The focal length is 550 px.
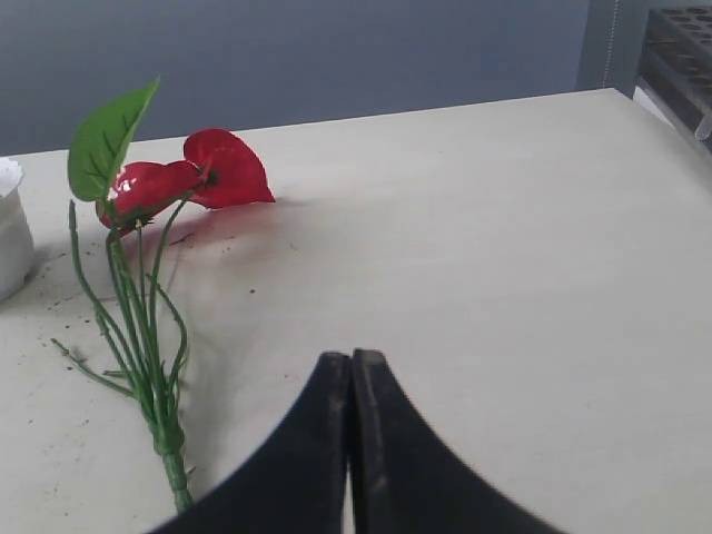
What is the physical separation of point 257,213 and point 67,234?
18.9cm

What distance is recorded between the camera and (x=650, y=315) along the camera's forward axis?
0.386 meters

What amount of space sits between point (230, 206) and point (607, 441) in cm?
39.8

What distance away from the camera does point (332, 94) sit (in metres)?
0.944

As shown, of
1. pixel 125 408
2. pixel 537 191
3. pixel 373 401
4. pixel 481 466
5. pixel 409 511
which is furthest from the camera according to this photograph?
pixel 537 191

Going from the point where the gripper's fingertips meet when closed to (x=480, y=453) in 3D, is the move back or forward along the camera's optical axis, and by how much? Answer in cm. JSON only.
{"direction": "forward", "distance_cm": 19.0}

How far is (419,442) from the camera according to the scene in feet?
0.263

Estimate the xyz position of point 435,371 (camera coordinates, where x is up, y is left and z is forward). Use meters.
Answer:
(-0.083, -0.054, 0.362)

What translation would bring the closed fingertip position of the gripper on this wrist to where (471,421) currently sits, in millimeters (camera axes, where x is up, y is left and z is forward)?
(-73, -70, 208)

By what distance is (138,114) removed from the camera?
16.33 inches

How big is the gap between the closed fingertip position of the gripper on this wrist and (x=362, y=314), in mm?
293

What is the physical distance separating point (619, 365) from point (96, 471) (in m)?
0.326

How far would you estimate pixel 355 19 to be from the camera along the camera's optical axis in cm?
88.5

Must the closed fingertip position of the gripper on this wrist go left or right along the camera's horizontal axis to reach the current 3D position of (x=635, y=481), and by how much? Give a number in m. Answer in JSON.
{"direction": "right", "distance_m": 0.148}

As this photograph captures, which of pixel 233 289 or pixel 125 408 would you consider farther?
pixel 233 289

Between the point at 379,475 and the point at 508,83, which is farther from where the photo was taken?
the point at 508,83

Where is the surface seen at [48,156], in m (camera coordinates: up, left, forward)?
(0.114, 0.395, 0.714)

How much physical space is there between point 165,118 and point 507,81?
594mm

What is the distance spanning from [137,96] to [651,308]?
0.403 meters

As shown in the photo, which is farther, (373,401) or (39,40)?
(39,40)

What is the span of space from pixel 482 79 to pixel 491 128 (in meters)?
0.325

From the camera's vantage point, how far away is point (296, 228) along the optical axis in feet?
1.700

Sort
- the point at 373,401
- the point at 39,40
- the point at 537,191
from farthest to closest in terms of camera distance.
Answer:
the point at 39,40, the point at 537,191, the point at 373,401

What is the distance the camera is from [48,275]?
49.4cm

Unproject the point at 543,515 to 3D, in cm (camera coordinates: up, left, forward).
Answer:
(-13.7, -9.5, 27.9)

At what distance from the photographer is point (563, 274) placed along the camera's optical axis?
1.409 feet

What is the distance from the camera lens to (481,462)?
0.306m
